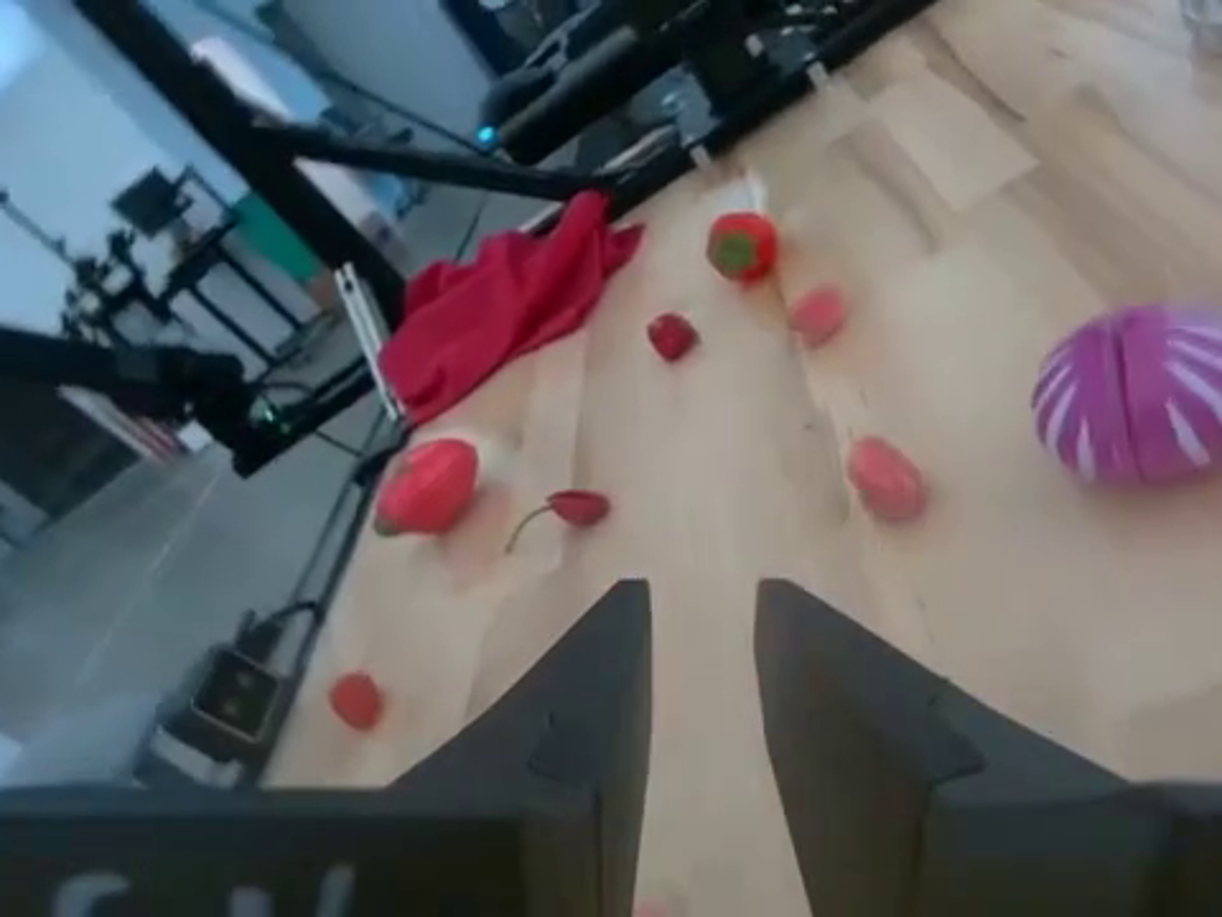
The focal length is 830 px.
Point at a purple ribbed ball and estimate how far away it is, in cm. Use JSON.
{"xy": [1146, 390], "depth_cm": 21.2}
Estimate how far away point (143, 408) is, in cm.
80.4
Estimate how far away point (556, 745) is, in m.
0.063
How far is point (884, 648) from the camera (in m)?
0.082
